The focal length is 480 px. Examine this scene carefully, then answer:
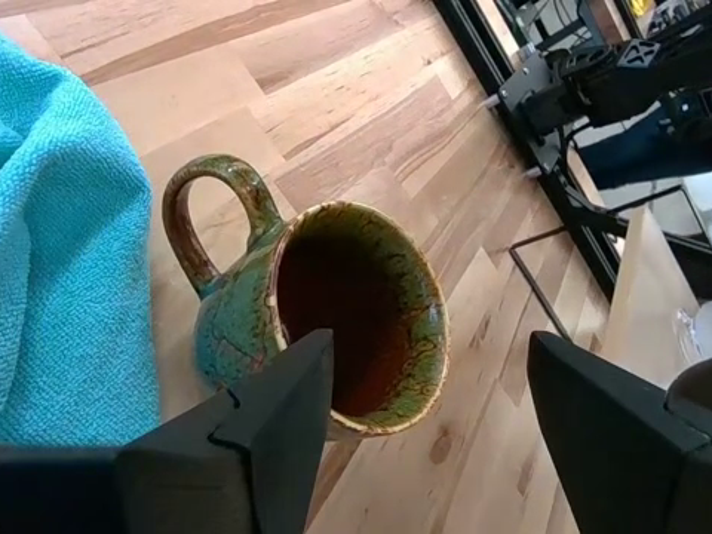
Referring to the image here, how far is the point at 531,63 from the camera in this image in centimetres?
66.6

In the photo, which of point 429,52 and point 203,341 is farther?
point 429,52

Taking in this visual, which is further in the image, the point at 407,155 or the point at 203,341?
the point at 407,155

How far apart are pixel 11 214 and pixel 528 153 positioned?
1.847 ft

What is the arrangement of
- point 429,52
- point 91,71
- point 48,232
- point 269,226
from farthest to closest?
point 429,52 > point 91,71 > point 48,232 > point 269,226

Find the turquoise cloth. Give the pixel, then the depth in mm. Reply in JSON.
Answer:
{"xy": [8, 239], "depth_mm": 201}

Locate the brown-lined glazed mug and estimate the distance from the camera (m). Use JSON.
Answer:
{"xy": [335, 318], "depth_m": 0.274}

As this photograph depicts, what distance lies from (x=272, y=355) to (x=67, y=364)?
98mm

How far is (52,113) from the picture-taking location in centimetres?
22.1

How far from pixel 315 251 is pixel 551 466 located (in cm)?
37.7

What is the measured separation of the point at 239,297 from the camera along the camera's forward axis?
0.201 m

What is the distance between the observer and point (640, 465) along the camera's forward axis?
6.2 cm

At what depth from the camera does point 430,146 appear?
483 millimetres

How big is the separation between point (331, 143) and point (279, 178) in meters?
0.068

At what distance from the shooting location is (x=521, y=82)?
2.040 feet

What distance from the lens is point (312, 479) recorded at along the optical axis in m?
0.091

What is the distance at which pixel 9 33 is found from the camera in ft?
0.841

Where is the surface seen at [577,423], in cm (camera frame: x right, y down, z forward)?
(3.8, 2.7, 8.0)

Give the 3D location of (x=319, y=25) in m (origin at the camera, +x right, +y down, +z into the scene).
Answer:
(-0.031, -0.210, 0.422)
